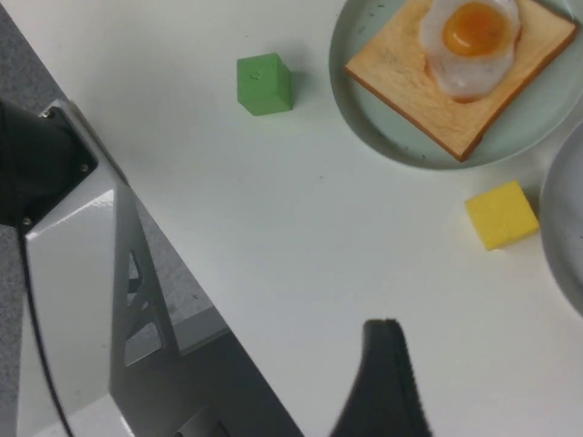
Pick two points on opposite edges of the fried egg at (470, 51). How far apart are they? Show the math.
Real size ≈ 6.1 cm
Endpoints: (424, 51), (514, 51)
Size in pixels = 514 - 424 = 90 px
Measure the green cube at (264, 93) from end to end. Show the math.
Real size ≈ 4.6 cm
Endpoints: (261, 55), (266, 114)
Size in pixels = √((266 - 261)² + (114 - 55)²) = 59 px
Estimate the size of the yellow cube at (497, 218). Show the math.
Real size ≈ 3.6 cm
Endpoints: (475, 228), (529, 204)
Size in pixels = √((529 - 475)² + (228 - 204)²) = 59 px
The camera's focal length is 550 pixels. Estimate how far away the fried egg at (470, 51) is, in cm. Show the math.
Distance from the camera = focal length · real size / size in pixels = 550 · 6.1 / 90 = 37.3 cm
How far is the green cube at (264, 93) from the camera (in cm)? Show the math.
Distance from the camera = focal length · real size / size in pixels = 550 · 4.6 / 59 = 42.9 cm
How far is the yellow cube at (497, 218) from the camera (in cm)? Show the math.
Distance from the camera = focal length · real size / size in pixels = 550 · 3.6 / 59 = 33.6 cm
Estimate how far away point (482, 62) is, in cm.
38.7
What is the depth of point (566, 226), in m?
0.37
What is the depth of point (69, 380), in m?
0.51
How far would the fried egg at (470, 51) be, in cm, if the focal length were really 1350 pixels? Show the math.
Distance from the camera = focal length · real size / size in pixels = 1350 · 6.1 / 90 = 91.5 cm
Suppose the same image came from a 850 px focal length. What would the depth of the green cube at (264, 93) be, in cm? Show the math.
Distance from the camera = focal length · real size / size in pixels = 850 · 4.6 / 59 = 66.3 cm
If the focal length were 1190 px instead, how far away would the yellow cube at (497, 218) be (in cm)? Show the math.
Distance from the camera = focal length · real size / size in pixels = 1190 · 3.6 / 59 = 72.6 cm
